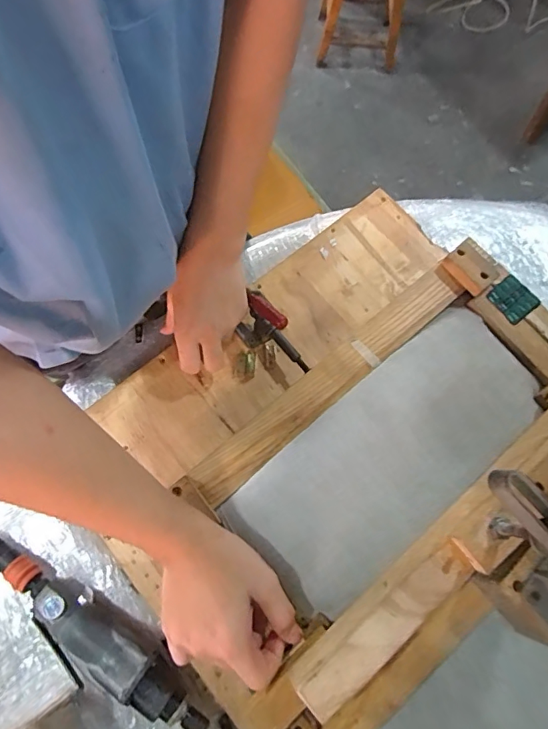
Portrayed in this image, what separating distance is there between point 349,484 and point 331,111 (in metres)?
1.669

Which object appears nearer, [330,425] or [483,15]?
[330,425]

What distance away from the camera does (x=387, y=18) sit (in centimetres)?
182.7

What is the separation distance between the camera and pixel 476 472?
0.467 meters

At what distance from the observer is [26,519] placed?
1.677 ft

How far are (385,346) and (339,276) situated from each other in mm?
121

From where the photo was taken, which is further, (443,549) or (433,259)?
(433,259)

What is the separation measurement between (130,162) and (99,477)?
0.689ft

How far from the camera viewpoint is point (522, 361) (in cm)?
52.7

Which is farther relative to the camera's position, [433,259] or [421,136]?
[421,136]

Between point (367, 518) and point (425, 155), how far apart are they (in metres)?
1.611

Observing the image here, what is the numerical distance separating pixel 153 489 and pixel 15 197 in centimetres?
23.6

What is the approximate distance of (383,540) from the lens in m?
0.447

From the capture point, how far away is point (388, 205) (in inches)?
24.71

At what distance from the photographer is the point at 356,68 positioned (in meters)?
1.851

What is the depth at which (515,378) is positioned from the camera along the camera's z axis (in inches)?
20.28

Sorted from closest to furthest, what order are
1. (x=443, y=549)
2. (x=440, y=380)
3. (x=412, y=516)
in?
(x=443, y=549)
(x=412, y=516)
(x=440, y=380)

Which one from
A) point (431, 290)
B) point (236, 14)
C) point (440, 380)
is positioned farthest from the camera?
point (431, 290)

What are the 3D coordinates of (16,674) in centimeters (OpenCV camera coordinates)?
(-25.5, 30.8, 46.1)

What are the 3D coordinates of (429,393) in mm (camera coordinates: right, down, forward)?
(163, 31, 492)

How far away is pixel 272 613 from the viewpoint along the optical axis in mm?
399

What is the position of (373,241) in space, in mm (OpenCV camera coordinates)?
(130, -160, 611)

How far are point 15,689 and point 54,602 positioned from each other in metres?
0.101
